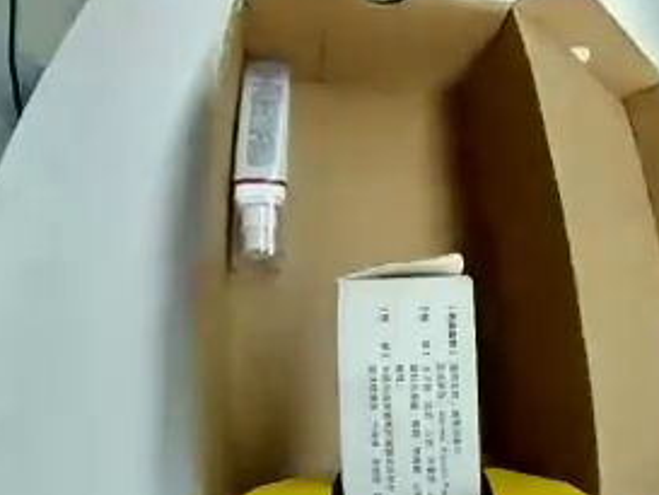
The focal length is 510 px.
Ranking pixel (614, 370) and the open brown cardboard shoe box at (604, 237) by depth, the farther comes out as the open brown cardboard shoe box at (604, 237).
Seen from the camera, pixel (271, 329) lies at a depth of 25.9 cm.
From where the picture was taken, the long white printed carton at (411, 479) is about 8.9 cm away.
The camera's distance to pixel (114, 20) comes out to 32.1 cm.
The range offset of pixel (450, 95) beyond the white tube at (259, 153) is 5.8 cm.
Pixel (623, 315) lies at roughly 22.1 cm from the camera.
Pixel (254, 329) sits 25.8 cm from the camera.
